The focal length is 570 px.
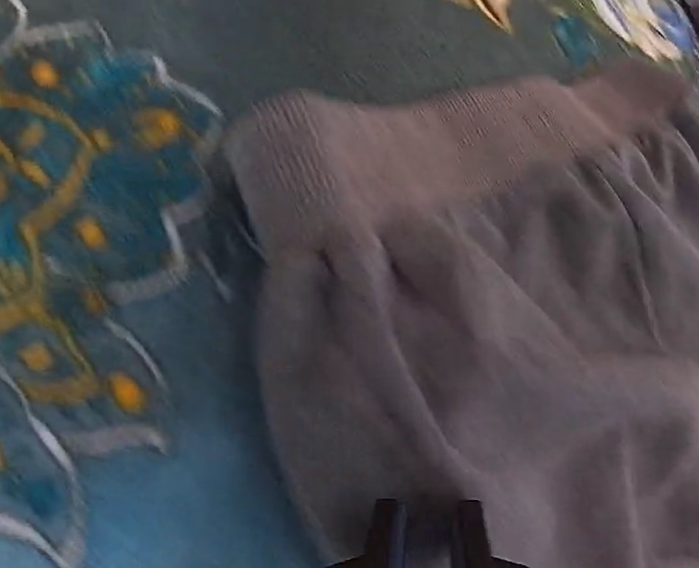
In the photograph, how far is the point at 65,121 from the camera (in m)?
0.14

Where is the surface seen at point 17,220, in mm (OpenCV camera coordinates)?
(-87, -19, 128)

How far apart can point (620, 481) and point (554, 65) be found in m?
0.20

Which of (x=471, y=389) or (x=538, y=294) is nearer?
(x=471, y=389)

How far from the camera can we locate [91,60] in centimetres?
15.1

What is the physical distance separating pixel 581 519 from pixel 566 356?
0.184 ft

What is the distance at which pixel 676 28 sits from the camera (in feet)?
1.16

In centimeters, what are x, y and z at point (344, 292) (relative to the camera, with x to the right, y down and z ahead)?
(-0.1, 0.2, 12.7)

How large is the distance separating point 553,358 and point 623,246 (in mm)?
78

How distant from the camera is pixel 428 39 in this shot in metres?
0.22

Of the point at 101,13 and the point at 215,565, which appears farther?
the point at 101,13

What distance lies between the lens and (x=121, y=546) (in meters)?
0.12

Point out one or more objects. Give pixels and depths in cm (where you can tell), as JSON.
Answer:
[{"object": "teal flowered blanket", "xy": [24, 290], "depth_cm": 12.5}, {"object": "grey garment", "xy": [550, 307]}, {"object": "ribbed band", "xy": [411, 133]}]

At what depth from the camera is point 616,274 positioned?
0.642 feet

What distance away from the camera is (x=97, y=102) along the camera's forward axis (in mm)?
148

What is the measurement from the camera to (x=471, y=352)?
5.27 inches

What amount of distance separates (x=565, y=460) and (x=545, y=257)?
0.240 feet

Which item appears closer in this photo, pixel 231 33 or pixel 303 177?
pixel 303 177
